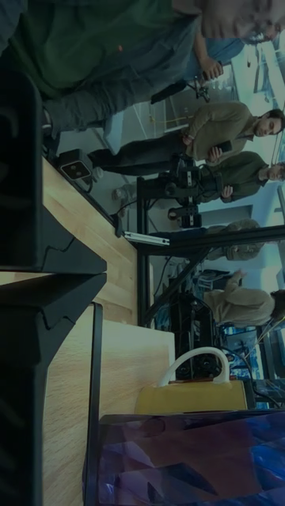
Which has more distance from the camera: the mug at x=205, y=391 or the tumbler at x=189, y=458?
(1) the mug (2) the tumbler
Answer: 1
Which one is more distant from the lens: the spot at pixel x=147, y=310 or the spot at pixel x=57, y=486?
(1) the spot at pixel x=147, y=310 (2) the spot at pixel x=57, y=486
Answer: 1
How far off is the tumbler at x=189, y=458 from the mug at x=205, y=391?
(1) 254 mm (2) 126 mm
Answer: 2
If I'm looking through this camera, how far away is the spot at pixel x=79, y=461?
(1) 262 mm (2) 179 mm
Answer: 2
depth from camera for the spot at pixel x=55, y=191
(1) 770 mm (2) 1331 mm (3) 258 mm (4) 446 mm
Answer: 4
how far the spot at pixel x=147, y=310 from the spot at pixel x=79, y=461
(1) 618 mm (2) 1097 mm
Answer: 1
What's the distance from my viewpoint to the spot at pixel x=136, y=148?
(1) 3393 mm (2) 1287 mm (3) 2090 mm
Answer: 3
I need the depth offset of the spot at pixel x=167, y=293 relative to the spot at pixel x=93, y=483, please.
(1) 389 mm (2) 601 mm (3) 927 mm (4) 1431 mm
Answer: 2
